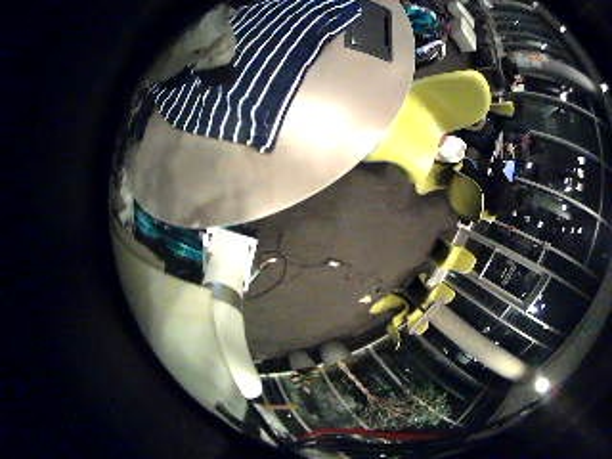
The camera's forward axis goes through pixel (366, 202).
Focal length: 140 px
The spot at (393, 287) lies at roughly 2.2 m from the camera.
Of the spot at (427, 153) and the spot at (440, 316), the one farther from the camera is the spot at (440, 316).
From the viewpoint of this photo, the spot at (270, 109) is 0.2 m away.
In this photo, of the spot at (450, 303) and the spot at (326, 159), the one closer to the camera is the spot at (326, 159).
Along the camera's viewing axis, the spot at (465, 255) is 2.2 m out.
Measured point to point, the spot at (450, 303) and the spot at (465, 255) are 1.6 m apart.
